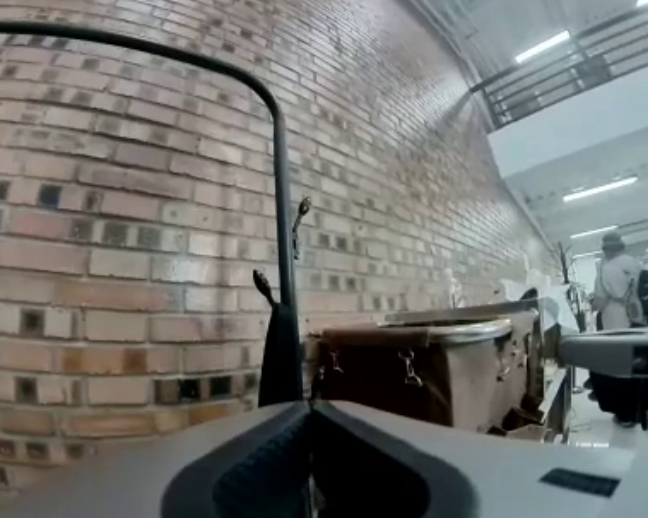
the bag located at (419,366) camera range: 406 millimeters
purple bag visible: 0
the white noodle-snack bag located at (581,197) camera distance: no white noodle-snack bag in this image
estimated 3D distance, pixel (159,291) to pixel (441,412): 574 millimeters
